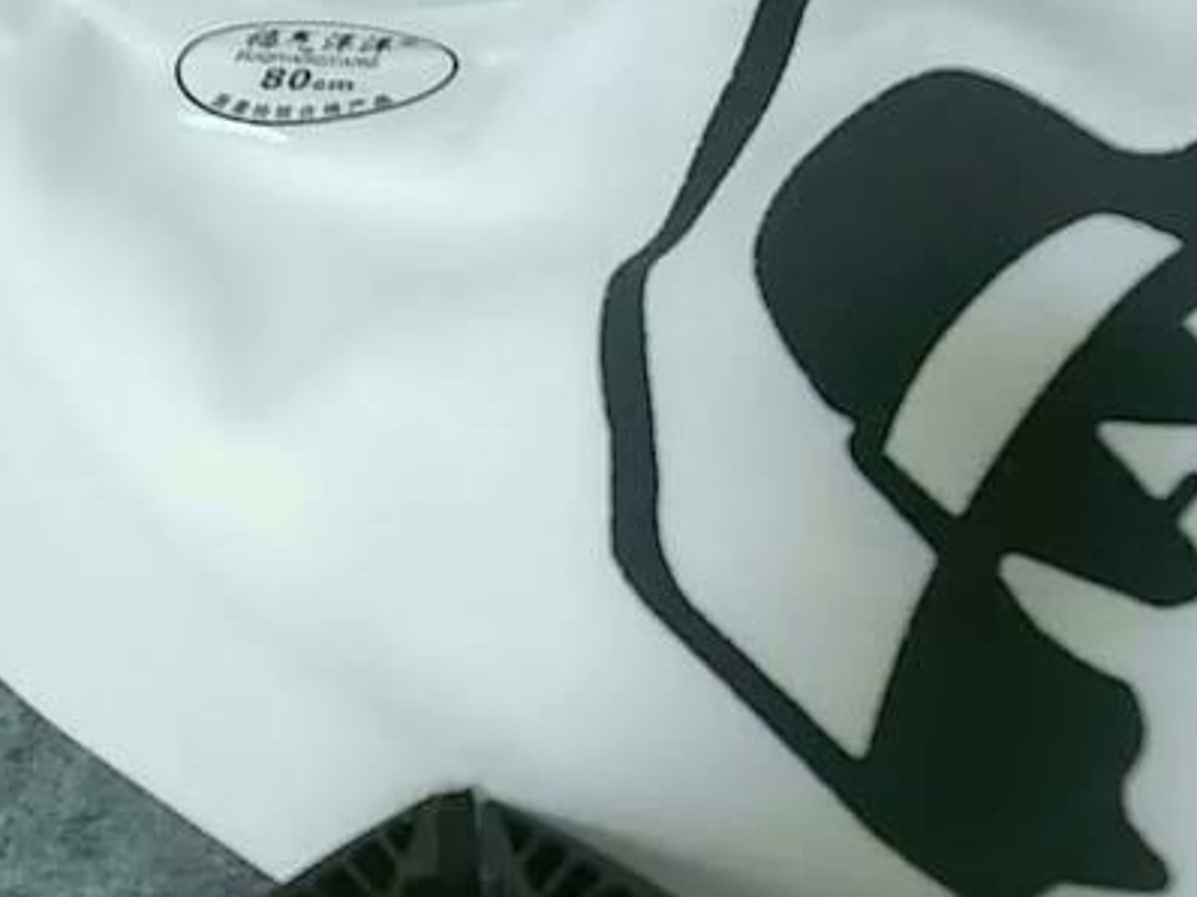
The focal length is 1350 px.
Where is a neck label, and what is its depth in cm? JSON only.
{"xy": [314, 70], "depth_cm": 15.7}
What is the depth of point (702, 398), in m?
0.134
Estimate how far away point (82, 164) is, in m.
0.154
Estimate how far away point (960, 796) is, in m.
0.124
